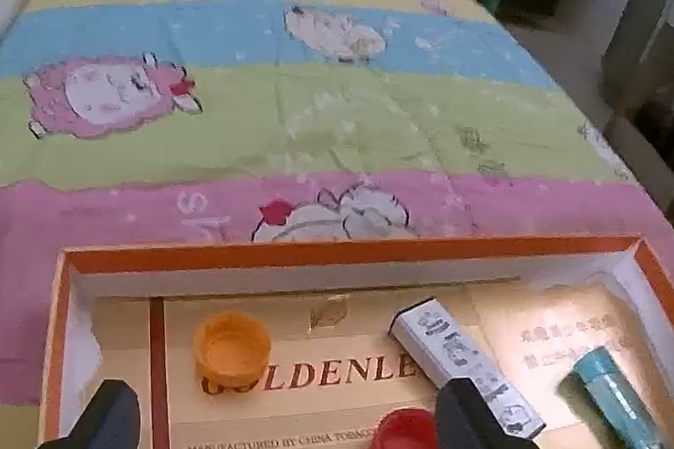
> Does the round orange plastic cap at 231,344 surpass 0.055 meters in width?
nope
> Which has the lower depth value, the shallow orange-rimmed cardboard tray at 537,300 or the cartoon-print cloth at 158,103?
The shallow orange-rimmed cardboard tray is closer.
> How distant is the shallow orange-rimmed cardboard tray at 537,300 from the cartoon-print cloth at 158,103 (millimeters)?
Roughly 255 millimeters in a straight line.
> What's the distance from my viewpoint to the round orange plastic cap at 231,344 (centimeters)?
The camera is 21.3 centimeters from the round orange plastic cap at 231,344.
